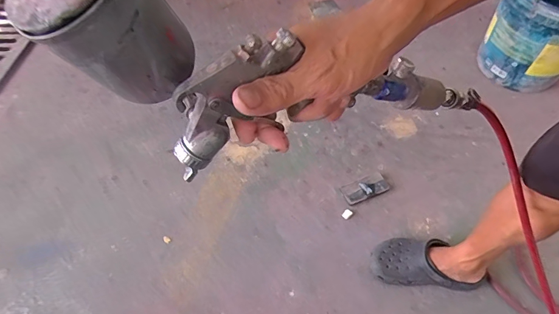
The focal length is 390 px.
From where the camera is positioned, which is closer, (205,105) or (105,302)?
(205,105)

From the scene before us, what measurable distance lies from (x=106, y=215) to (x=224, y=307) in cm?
45.3

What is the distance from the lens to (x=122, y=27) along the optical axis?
0.23 m

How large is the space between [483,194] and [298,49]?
97.4cm

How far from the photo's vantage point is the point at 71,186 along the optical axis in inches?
47.71

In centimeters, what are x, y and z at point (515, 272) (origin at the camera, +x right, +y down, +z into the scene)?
(57.9, 28.3, 97.5)

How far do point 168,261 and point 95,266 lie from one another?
0.20 m

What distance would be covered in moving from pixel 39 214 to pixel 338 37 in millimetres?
1177

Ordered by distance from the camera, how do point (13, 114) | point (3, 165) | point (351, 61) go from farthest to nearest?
point (13, 114), point (3, 165), point (351, 61)

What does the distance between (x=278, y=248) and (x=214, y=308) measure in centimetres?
21.2

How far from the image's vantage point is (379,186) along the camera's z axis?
1.11m

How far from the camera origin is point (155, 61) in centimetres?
26.1

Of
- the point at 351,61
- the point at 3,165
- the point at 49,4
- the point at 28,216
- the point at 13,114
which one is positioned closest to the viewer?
the point at 49,4

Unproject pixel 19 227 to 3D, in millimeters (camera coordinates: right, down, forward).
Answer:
(-751, 203, 1137)

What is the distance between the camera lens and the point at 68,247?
3.550 feet

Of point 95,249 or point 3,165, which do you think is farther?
point 3,165

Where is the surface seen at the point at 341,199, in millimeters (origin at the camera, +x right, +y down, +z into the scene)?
(171, 118, 1090)

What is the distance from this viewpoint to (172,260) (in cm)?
102.7

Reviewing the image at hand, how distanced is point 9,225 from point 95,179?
26.4cm

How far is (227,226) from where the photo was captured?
1.08 meters

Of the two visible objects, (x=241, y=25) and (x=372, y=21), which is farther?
(x=241, y=25)

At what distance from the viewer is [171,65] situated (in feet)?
0.90

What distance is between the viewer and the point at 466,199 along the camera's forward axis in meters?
1.07
